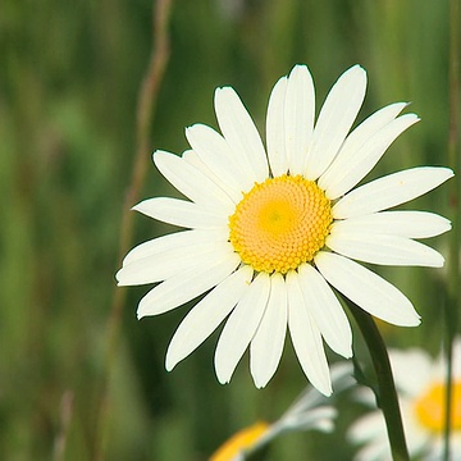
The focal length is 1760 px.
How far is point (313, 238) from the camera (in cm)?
24.1
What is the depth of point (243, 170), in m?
0.250
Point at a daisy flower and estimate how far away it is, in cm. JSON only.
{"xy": [283, 229], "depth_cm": 24.2}
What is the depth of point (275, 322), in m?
0.237
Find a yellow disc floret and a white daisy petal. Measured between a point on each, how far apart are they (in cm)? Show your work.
Yellow disc floret: pixel (281, 223), depth: about 24.2 cm
White daisy petal: pixel (389, 191), depth: about 23.4 cm
Gap in the image plane: about 1.5 cm
Depth gap = 24.2 - 23.4 = 0.8 cm
Total distance = sqrt(gap in the image plane^2 + depth gap^2) = sqrt(1.5^2 + 0.8^2) = 1.7 cm
